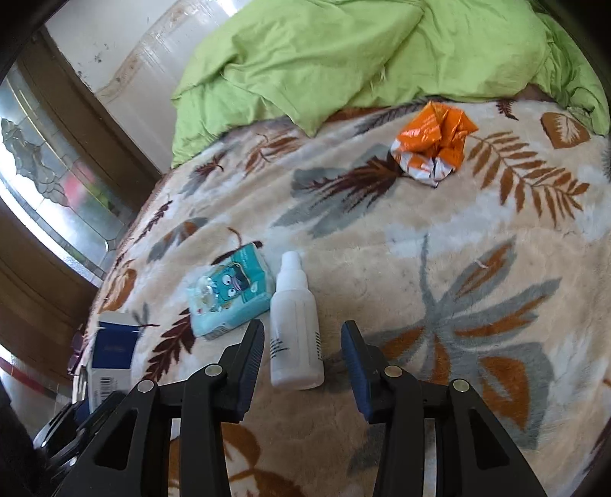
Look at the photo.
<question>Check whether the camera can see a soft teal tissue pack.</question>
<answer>Yes</answer>
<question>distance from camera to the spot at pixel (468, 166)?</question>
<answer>~16.4 cm</answer>
